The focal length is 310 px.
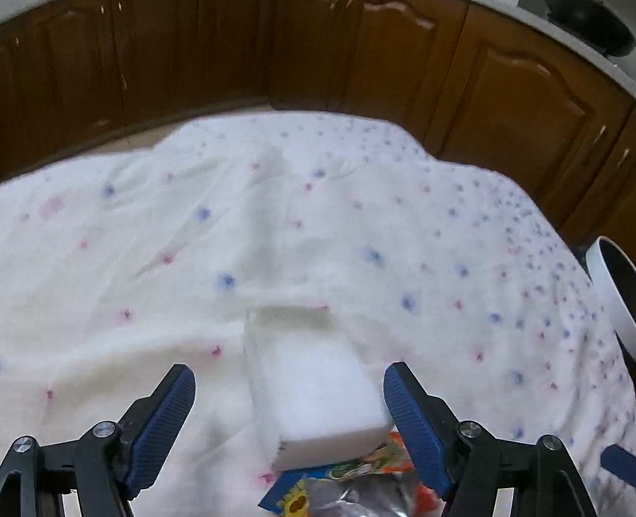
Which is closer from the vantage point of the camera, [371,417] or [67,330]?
[371,417]

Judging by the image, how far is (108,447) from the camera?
5.5cm

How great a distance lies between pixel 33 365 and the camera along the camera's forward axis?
0.13m

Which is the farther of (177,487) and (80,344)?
(80,344)

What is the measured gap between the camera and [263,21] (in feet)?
3.62

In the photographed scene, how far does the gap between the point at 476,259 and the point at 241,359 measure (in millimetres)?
214

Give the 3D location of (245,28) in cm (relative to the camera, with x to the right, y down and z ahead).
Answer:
(-28.6, -103.6, 108.9)

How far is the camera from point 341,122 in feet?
1.68

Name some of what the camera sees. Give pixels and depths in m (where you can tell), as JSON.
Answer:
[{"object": "white foam block", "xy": [312, 383], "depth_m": 0.118}, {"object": "dotted cloth", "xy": [251, 236], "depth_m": 0.221}, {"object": "crumpled orange-and-blue snack wrapper", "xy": [342, 490], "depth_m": 0.105}, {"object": "white-rimmed bin", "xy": [626, 302]}]

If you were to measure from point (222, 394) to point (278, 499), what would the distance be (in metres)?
0.07

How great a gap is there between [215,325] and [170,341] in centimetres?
2.8

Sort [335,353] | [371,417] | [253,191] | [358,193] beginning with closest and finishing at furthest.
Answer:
[371,417], [335,353], [253,191], [358,193]

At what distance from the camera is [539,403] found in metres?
0.17

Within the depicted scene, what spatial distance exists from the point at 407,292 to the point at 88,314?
0.722 feet

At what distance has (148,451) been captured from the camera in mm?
63

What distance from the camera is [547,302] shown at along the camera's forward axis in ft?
0.79

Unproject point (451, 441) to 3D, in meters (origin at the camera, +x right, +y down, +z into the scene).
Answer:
(0.037, 0.048, 0.068)

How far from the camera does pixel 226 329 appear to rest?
0.17 m
